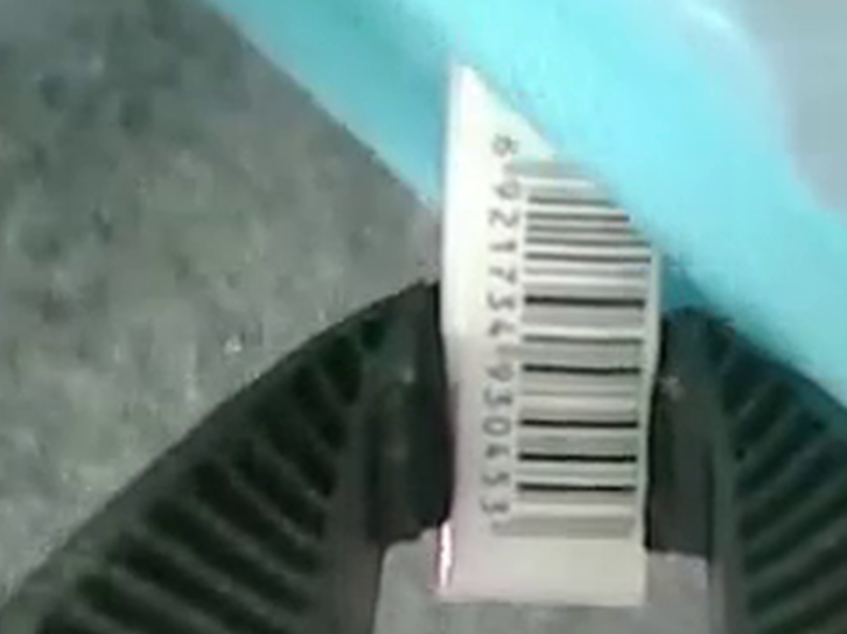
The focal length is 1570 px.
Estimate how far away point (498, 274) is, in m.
0.12
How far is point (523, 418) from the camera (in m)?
0.13
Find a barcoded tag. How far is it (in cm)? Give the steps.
Pixel: (547, 467)
Edge pixels: (538, 600), (555, 156)
Size in the image = √((555 − 538)² + (600 − 156)²) = 444 px
Actual size ≈ 3.6 cm
Depth = focal length × actual size ÷ size in the image = 1570 × 3.6 ÷ 444 = 12.7 cm
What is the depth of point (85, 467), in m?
0.25
